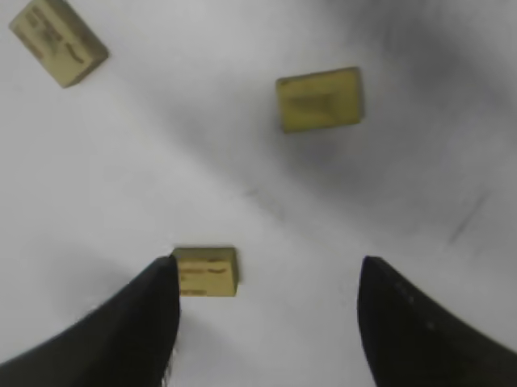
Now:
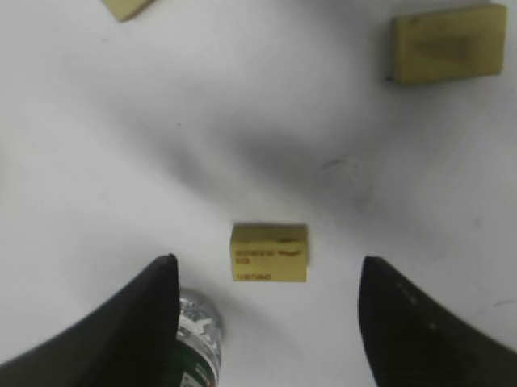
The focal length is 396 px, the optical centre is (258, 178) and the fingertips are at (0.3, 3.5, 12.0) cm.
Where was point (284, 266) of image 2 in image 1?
[216, 283]
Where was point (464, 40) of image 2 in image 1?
[327, 97]
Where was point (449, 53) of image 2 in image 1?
[315, 107]
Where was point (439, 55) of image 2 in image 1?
[308, 109]
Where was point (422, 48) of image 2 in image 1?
[296, 104]
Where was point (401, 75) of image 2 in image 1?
[284, 125]
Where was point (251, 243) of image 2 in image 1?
[186, 262]
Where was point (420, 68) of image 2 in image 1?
[295, 119]
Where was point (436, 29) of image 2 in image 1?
[304, 89]
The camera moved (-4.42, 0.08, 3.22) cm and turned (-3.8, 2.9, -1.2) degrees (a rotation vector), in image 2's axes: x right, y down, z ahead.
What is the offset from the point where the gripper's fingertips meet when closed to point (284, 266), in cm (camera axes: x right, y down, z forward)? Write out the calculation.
Match in image 1: (216, 283)
Lens distortion: small
Corrected for the turn = (216, 283) rotated by (3.8, -2.9, 1.2) degrees = (194, 255)
Disparity in x = 194 - 284 = -90 px
Pixels from centre = 194 - 258 = -64 px
Depth = (focal length * move right - pixels from centre * move ahead) / disparity = (396 * (-4.42) - (-64) * 3.22) / (-90) = (-1750.32 - (-206.08)) / (-90) = -1544.24 / (-90) = 17.2 cm
Right of the camera = (x - centre x) * depth / focal length = (284 - 258) * 17.2 / 396 = 1.1 cm
Down from the camera = (y - centre y) * depth / focal length = (266 - 178) * 17.2 / 396 = 3.8 cm
From the fingertips = (right, down, depth) - fingertips = (1.1, 3.8, 17.2) - (0.3, 3.5, 12.0) = (0.8, 0.3, 5.2) cm
Would the fingertips close on that exact spot? no
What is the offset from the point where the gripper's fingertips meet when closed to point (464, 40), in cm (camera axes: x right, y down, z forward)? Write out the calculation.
Match in image 1: (327, 97)
Lens distortion: small
Corrected for the turn = (327, 97) rotated by (3.8, -2.9, 1.2) degrees = (309, 71)
Disparity in x = 309 - 464 = -155 px
Pixels from centre = 309 - 258 = 51 px
Depth = (focal length * move right - pixels from centre * move ahead) / disparity = (396 * (-4.42) - 51 * 3.22) / (-155) = (-1750.32 - 164.22) / (-155) = -1914.54 / (-155) = 12.4 cm
Right of the camera = (x - centre x) * depth / focal length = (464 - 258) * 12.4 / 396 = 6.5 cm
Down from the camera = (y - centre y) * depth / focal length = (40 - 178) * 12.4 / 396 = -4.3 cm
From the fingertips = (right, down, depth) - fingertips = (6.5, -4.3, 12.4) - (0.3, 3.5, 12.0) = (6.2, -7.8, 0.4) cm
Would the fingertips close on that exact spot? no
